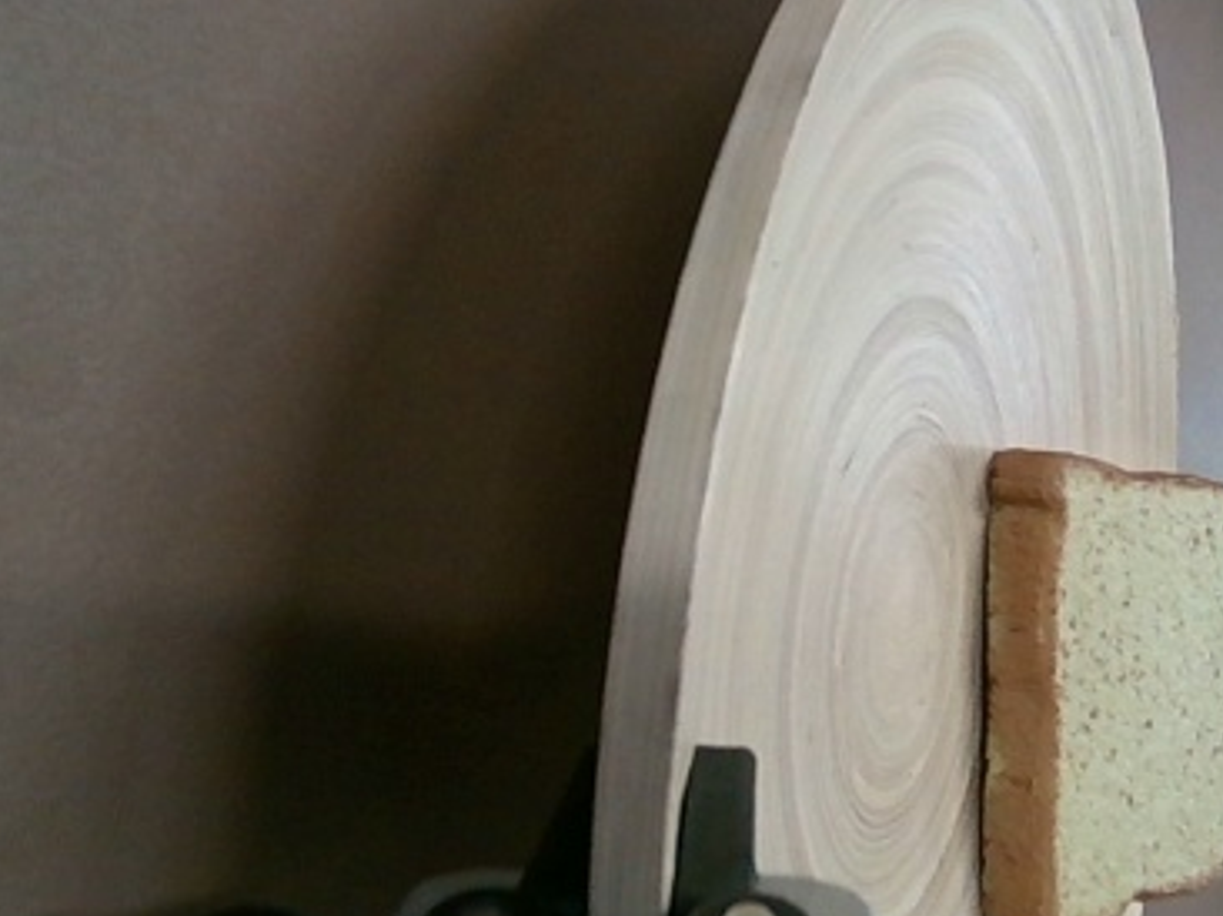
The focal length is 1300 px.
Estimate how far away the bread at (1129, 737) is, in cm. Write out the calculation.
Actual size ≈ 10.4 cm
Endpoints: (1127, 912), (1134, 474)
Size in the image = √((1134 - 1127)² + (912 - 474)²) = 438 px
Depth = focal length × actual size / size in the image = 1300 × 10.4 / 438 = 30.9 cm
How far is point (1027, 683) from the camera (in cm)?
28.8
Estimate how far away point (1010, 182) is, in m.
0.28
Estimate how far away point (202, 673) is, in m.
0.13
